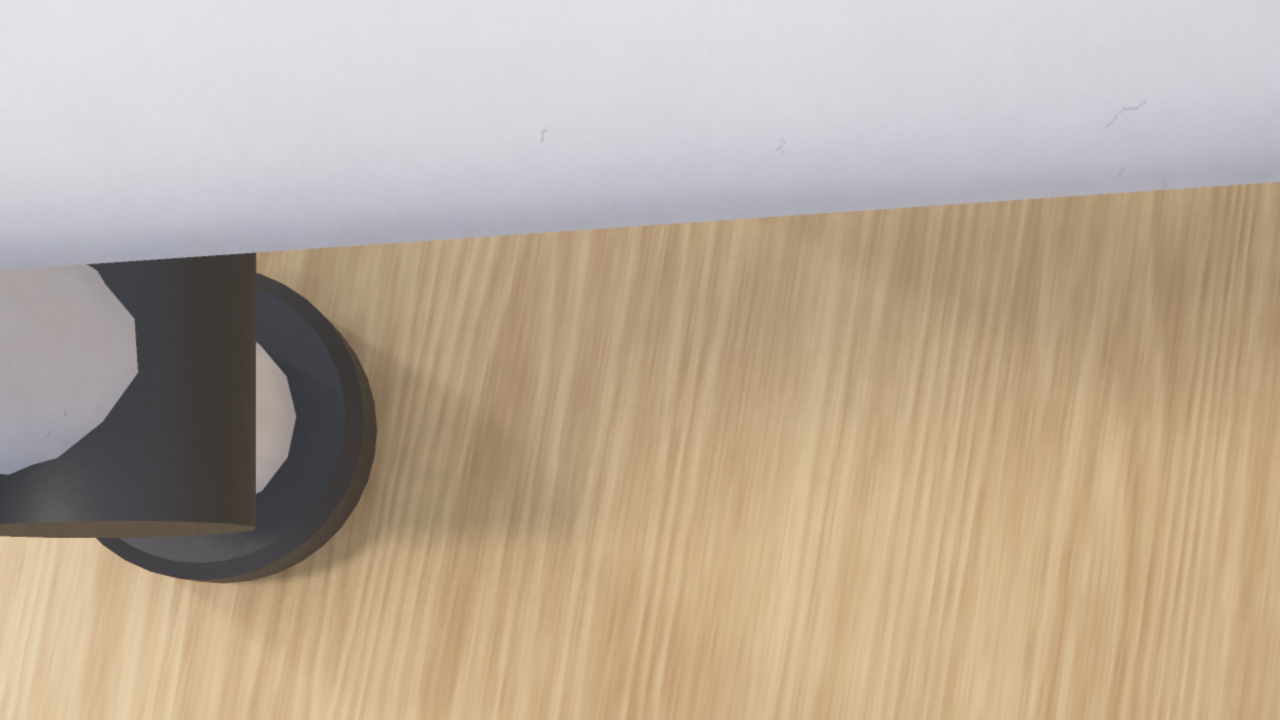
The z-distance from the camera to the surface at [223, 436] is 42 cm.
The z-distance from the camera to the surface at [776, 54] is 26 cm.
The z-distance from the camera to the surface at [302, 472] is 53 cm.
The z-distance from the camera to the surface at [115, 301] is 41 cm.
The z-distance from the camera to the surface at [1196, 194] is 57 cm.
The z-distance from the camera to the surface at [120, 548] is 53 cm.
